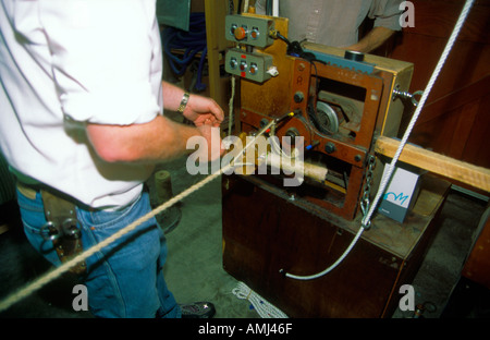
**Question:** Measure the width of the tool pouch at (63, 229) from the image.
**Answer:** about 0.09 meters

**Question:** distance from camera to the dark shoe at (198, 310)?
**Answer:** about 1.68 meters

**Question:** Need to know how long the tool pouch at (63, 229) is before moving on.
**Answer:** about 0.24 meters

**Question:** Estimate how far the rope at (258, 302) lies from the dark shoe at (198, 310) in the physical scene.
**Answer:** about 0.27 meters

